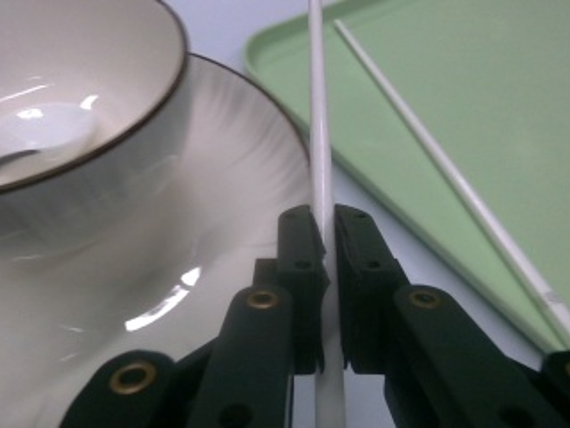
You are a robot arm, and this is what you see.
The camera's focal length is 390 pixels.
Input: distance camera point (65,318)
[A] 0.237 m
[B] 0.142 m
Output: [B]
Input: Measure the straight-line distance from point (446,193) to point (98,345).
[A] 0.440 m
[B] 0.273 m
[C] 0.169 m
[D] 0.105 m
Output: [C]
Input: Checking: how far is point (24,395) from point (392,239)?
[A] 0.095 m
[B] 0.152 m
Output: [B]
Input: Quick check: how far is point (65,318) from point (38,175)?
[A] 0.020 m
[B] 0.038 m
[C] 0.137 m
[D] 0.072 m
Output: [D]
Input: what is distance of point (392,239) to the camera
[A] 0.266 m
[B] 0.181 m
Output: [B]
